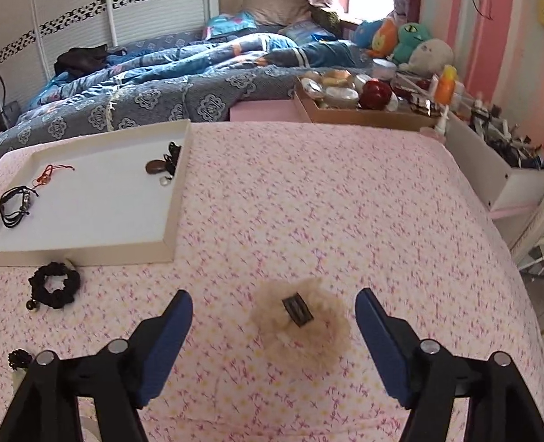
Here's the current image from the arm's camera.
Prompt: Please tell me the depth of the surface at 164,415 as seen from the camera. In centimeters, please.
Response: 15.4 cm.

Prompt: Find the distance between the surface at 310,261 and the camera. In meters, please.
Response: 0.255 m.

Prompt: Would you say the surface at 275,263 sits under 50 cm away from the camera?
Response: Yes.

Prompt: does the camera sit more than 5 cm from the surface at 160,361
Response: Yes.

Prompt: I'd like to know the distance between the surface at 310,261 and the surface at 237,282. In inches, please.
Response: 2.8 in.

